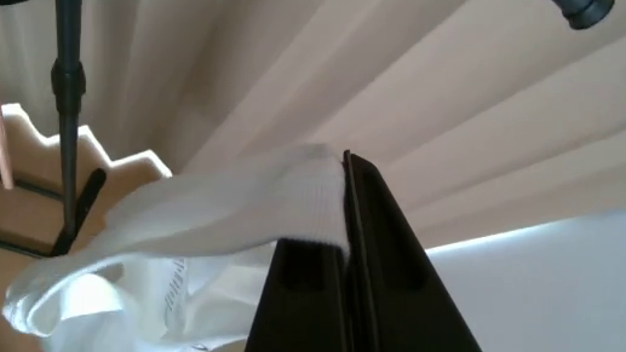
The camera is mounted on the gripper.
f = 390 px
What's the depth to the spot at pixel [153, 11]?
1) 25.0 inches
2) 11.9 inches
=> 1) 25.0 inches
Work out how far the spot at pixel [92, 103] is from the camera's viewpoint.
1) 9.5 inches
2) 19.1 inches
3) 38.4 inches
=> 3) 38.4 inches
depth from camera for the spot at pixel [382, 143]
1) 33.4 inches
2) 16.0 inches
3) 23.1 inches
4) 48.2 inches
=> 1) 33.4 inches
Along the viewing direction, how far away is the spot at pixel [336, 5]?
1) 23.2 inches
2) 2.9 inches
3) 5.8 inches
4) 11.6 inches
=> 1) 23.2 inches
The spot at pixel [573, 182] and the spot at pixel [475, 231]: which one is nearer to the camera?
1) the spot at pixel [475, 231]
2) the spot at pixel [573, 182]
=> 2) the spot at pixel [573, 182]
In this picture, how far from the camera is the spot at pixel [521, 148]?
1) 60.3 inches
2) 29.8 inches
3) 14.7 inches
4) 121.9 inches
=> 2) 29.8 inches
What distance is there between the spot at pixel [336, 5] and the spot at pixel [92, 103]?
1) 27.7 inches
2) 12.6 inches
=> 1) 27.7 inches
